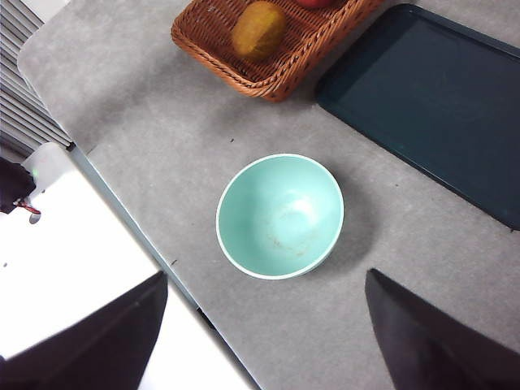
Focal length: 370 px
[request] From the wrist camera, does the basket at (201,30) show up left or right of the gripper?
[reply] Left
[request] Estimate how far the bowl at (280,207) sits to the left or right of the gripper tips.
[reply] Right by 1.5 cm
[request] find the forward offset of the bowl at (280,207) from the fingertips along the gripper's axis
[reply] 25.0 cm
